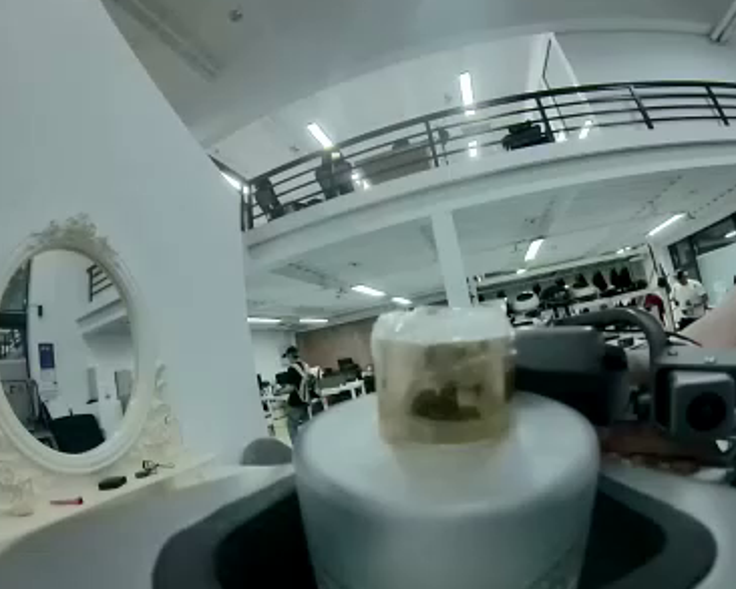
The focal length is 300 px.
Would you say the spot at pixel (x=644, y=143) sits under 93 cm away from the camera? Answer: no
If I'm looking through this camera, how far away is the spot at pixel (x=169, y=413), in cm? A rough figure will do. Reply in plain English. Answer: The distance between the lens and the spot at pixel (x=169, y=413) is 93 cm.
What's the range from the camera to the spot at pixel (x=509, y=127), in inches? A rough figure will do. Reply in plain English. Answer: The estimated depth of the spot at pixel (x=509, y=127) from the camera is 124 in.
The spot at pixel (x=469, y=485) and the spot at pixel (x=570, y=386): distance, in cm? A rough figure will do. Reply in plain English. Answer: The 3D distance between the spot at pixel (x=469, y=485) and the spot at pixel (x=570, y=386) comes to 7 cm.
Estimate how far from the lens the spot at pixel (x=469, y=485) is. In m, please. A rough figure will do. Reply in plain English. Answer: The depth of the spot at pixel (x=469, y=485) is 0.06 m.
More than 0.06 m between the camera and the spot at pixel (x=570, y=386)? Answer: yes
